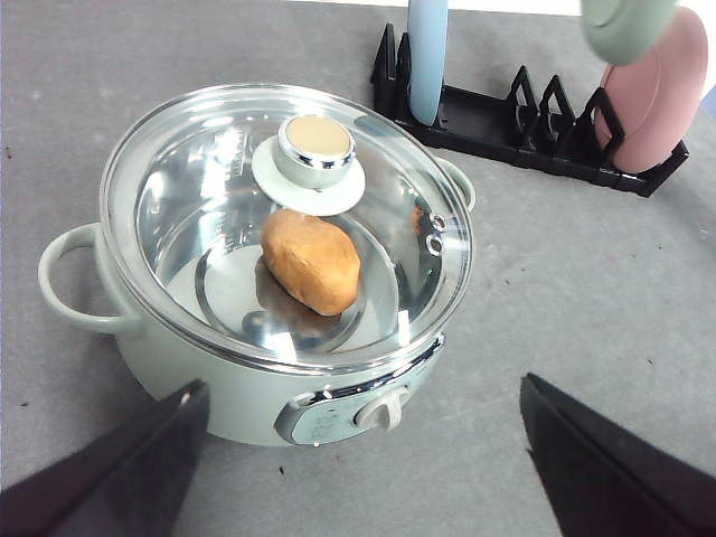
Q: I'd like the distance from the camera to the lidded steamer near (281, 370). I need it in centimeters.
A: 26.3 cm
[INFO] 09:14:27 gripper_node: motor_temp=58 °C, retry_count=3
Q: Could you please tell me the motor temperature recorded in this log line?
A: The recorded motor temperature is 58 °C.
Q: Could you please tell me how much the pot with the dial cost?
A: Sorry, I can't tell.
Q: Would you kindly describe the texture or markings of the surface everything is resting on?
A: It is a grey surface with a few small dark specks scattered over it.
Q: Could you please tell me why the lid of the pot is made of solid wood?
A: Actually, the lid is see-through with a shiny metal rim, not solid wood.
